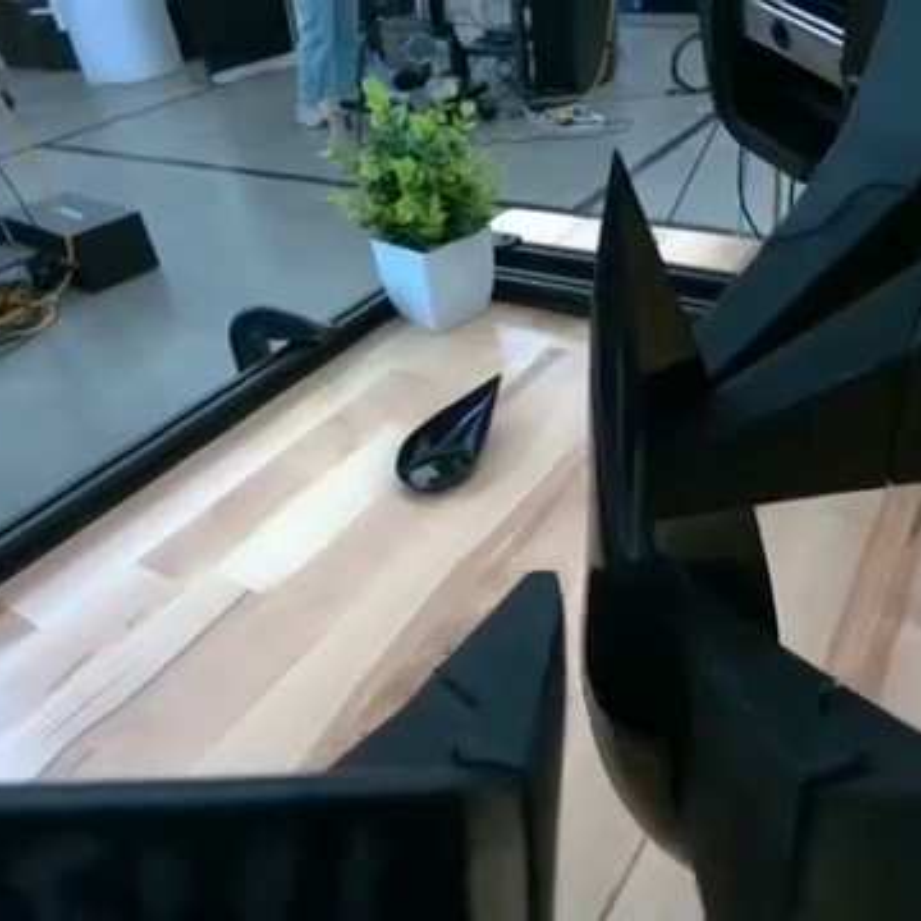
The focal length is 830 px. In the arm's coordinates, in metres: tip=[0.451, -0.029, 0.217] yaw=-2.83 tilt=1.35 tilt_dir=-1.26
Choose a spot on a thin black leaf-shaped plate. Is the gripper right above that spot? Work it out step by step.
Thin black leaf-shaped plate: pixel (630, 385)
Spot straight below the gripper: (616, 612)
Error right in the picture ~ 0.002 m
Error up in the picture ~ 0.012 m
Picture right, in the arm's axes = (cos(yaw), sin(yaw)) = (cos(-2.83), sin(-2.83)) = (-0.952, -0.307)
Picture up, in the arm's axes = (-sin(yaw), cos(yaw)) = (0.307, -0.952)
Move = error right * picture right + error up * picture up = 0.002 * (-0.952, -0.307) + 0.012 * (0.307, -0.952) = (0.002, -0.012) m
New position = tip + move = (0.451, -0.029) + (0.002, -0.012) = (0.453, -0.041) m
Distance to move = sqrt(0.002**2 + (-0.012)**2) = 0.012 m
Lined up (within 0.02 m)? 0.012 < 0.02, so yes
